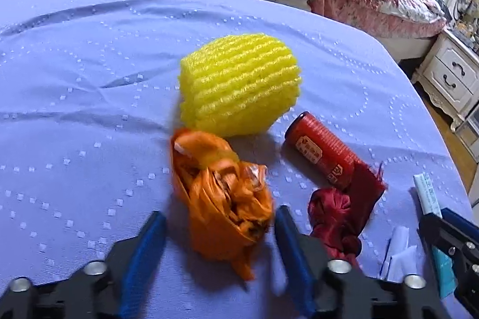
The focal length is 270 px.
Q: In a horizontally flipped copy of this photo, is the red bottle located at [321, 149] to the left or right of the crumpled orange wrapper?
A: Left
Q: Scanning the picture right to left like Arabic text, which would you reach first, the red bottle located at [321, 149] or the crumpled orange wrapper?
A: The red bottle
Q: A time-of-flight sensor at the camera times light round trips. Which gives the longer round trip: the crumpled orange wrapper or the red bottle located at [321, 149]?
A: The red bottle
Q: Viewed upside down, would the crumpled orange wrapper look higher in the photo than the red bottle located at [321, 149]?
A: Yes
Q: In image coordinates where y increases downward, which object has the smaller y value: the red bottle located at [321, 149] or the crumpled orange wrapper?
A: The red bottle
